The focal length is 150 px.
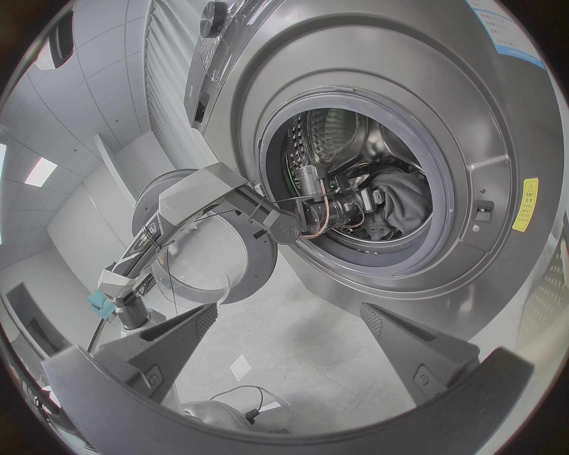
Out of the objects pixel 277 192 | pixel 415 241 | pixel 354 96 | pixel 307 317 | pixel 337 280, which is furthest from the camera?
pixel 307 317

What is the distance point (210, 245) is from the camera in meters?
0.389

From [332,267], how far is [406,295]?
0.584 ft

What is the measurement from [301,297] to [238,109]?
724 millimetres

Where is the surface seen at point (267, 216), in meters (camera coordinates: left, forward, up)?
(0.028, 0.246, 0.016)

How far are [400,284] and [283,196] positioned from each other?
0.294m

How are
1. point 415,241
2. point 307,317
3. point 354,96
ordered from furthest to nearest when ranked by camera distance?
1. point 307,317
2. point 415,241
3. point 354,96

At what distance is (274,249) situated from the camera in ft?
1.337

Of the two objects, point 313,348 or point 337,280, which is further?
point 313,348

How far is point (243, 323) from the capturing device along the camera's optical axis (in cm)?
70.7

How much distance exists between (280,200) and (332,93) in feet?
0.761

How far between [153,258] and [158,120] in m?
2.847

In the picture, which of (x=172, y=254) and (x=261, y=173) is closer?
(x=261, y=173)

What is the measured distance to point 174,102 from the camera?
1.111 meters

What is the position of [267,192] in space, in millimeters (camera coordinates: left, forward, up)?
(37, 319, 74)

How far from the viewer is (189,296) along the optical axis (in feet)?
1.487

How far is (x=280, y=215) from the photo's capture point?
0.241m

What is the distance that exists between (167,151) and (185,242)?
3.154 metres

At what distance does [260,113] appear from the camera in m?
0.196

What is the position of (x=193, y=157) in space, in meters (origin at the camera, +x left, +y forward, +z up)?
(1.182, 1.701, 0.902)

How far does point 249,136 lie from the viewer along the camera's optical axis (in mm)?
250

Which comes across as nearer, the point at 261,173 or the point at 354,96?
the point at 354,96

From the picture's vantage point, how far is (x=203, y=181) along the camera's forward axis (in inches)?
8.58
